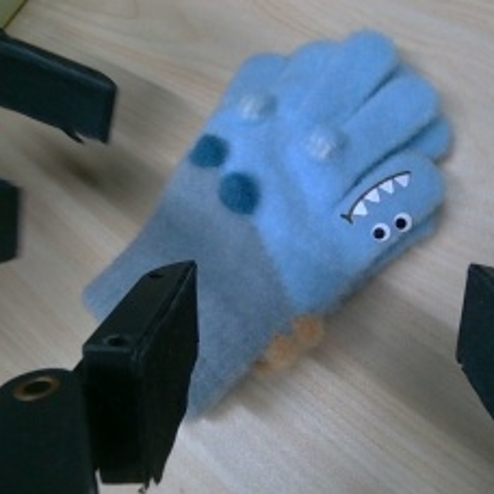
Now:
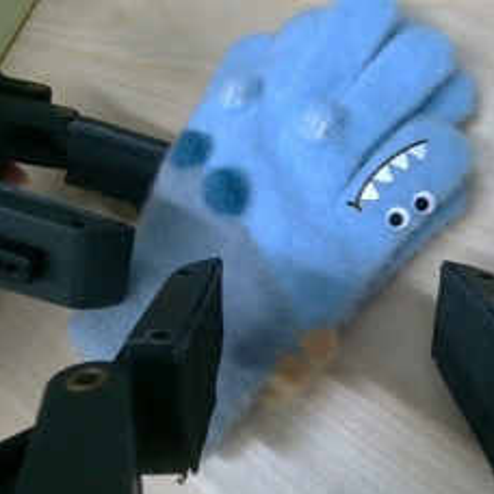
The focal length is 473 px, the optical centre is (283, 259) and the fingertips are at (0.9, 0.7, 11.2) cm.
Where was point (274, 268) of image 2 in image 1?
[276, 262]
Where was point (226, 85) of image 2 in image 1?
[244, 99]
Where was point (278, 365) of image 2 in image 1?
[273, 343]
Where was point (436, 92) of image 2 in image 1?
[421, 132]
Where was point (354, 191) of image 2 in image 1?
[347, 206]
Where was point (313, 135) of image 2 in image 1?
[317, 154]
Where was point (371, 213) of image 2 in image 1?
[360, 226]
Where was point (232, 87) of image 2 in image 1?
[250, 102]
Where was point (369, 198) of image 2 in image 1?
[359, 213]
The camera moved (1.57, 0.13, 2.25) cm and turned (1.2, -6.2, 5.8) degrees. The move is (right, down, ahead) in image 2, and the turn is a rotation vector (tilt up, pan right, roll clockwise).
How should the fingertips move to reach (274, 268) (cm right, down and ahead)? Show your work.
Same point in image 1: (276, 262)
Lens distortion: small
Without the rotation = (276, 262) rotated by (-1.2, 6.2, -5.8) degrees = (328, 270)
Disparity in x = 328 - 274 = 54 px
Pixels from centre = 328 - 283 = 45 px
Depth = (focal length * move right - pixels from centre * move ahead) / disparity = (473 * 1.57 - 45 * 2.25) / 54 = (742.61 - 101.25) / 54 = 641.36 / 54 = 11.9 cm
Right of the camera = (x - centre x) * depth / focal length = (274 - 283) * 11.9 / 473 = -0.2 cm
Down from the camera = (y - centre y) * depth / focal length = (268 - 259) * 11.9 / 473 = 0.2 cm
From the fingertips = (right, down, depth) - fingertips = (-0.2, 0.2, 11.9) - (0.9, 0.7, 11.2) = (-1.1, -0.5, 0.7) cm
Would the fingertips close on that exact spot? maybe
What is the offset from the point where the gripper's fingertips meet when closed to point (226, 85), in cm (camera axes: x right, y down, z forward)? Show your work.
Same point in image 1: (244, 99)
Lens distortion: small
Without the rotation = (244, 99) rotated by (-1.2, 6.2, -5.8) degrees = (280, 113)
Disparity in x = 280 - 226 = 54 px
Pixels from centre = 280 - 283 = -3 px
Depth = (focal length * move right - pixels from centre * move ahead) / disparity = (473 * 1.57 - (-3) * 2.25) / 54 = (742.61 - (-6.75)) / 54 = 749.36 / 54 = 13.9 cm
Right of the camera = (x - centre x) * depth / focal length = (226 - 283) * 13.9 / 473 = -1.7 cm
Down from the camera = (y - centre y) * depth / focal length = (85 - 259) * 13.9 / 473 = -5.1 cm
From the fingertips = (right, down, depth) - fingertips = (-1.7, -5.1, 13.9) - (0.9, 0.7, 11.2) = (-2.6, -5.8, 2.7) cm
Would the fingertips close on that exact spot? no
